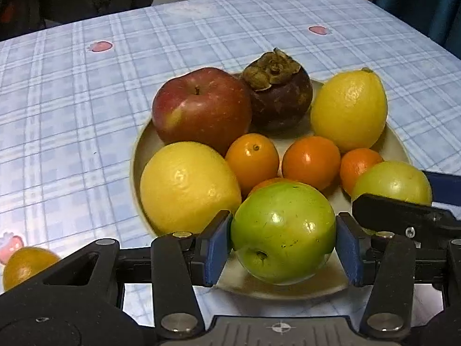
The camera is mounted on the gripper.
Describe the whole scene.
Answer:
A black robot gripper reaches over a plate of assorted fruit and has its fingers around a green one. The plate also holds red, yellow, orange and dark purple fruits. It sits on a table covered with a light blue checked cloth, with another orange-yellow fruit lying off the plate.
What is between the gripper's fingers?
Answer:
A round green fruit
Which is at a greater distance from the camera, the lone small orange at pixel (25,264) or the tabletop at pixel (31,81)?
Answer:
tabletop
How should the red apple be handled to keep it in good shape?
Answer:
Grip it gently to avoid bruising
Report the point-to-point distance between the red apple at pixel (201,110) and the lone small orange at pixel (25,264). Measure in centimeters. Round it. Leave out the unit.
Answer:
13
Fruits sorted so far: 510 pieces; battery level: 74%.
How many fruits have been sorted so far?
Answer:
510 pieces of fruit have been sorted so far.
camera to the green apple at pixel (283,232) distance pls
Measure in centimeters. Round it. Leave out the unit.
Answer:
12
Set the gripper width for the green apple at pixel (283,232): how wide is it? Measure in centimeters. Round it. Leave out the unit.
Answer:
4
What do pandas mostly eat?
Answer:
Giant pandas mostly eat bamboo.
